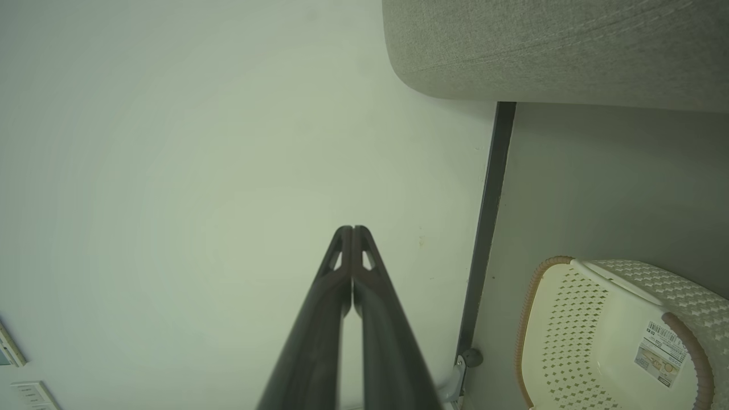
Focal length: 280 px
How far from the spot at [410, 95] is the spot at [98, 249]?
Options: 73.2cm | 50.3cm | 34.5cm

73.2cm

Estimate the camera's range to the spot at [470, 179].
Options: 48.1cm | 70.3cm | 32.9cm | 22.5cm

70.3cm

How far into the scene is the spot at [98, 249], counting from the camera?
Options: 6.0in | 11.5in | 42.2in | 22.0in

22.0in

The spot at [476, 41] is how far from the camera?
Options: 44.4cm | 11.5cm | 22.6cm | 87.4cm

22.6cm

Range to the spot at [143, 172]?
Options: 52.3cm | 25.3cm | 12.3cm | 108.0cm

52.3cm

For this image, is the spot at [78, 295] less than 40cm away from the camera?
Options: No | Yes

No

